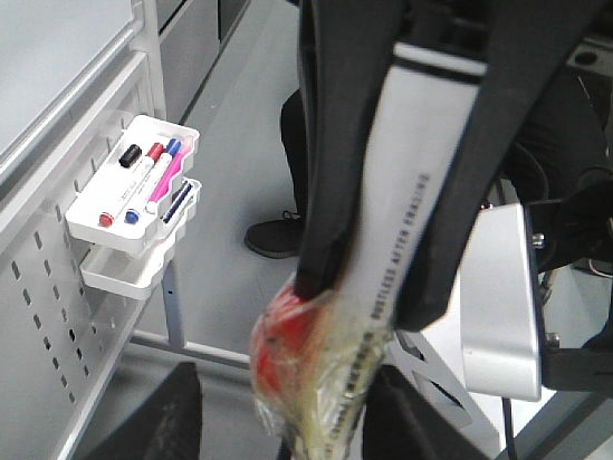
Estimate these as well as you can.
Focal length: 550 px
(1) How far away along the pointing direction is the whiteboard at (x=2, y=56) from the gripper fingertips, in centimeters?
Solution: About 35.0 centimeters
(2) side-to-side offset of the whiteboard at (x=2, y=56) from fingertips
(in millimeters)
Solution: 209 millimeters left
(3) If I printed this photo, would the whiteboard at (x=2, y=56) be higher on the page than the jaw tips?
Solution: Yes
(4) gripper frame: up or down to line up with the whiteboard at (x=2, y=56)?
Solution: Up
